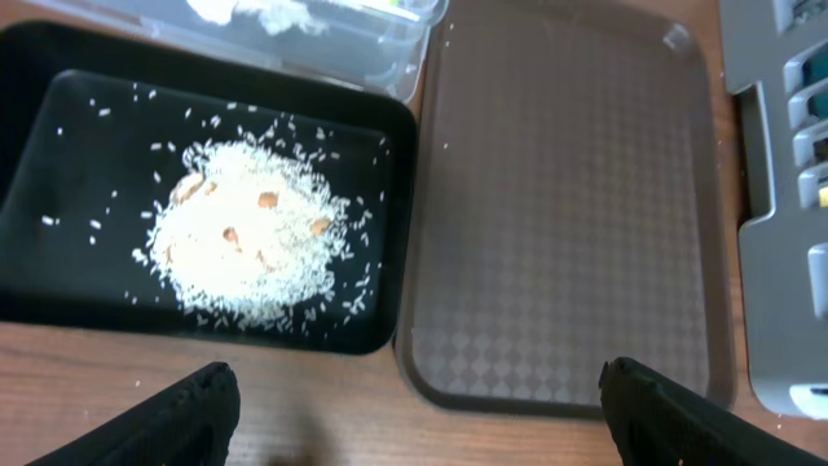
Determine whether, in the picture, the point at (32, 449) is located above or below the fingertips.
below
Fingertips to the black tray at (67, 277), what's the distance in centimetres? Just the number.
28.2
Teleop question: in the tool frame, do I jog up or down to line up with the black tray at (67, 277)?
down
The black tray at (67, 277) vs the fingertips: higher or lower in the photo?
higher
